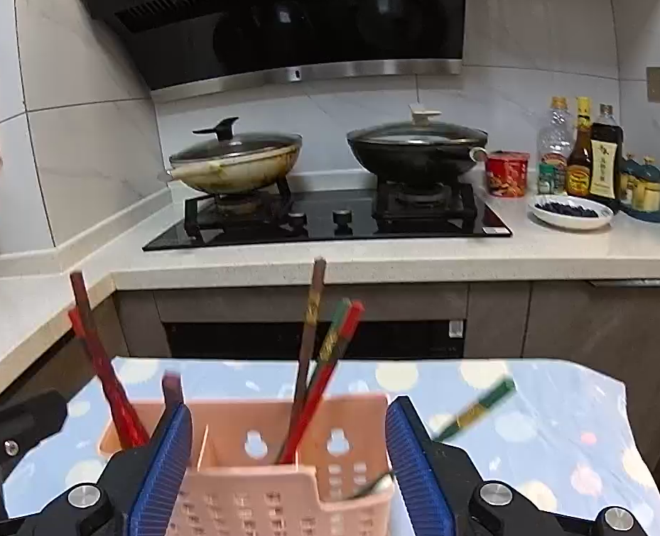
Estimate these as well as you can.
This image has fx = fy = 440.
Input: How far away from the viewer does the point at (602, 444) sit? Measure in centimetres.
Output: 38.2 cm, roughly.
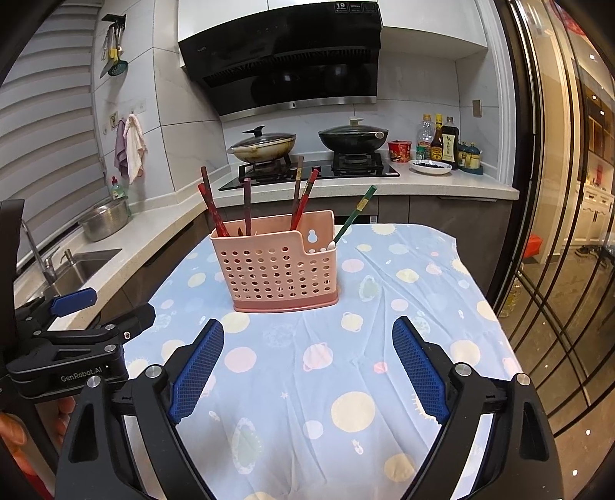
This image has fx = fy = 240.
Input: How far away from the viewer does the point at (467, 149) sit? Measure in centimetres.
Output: 90.0 cm, roughly.
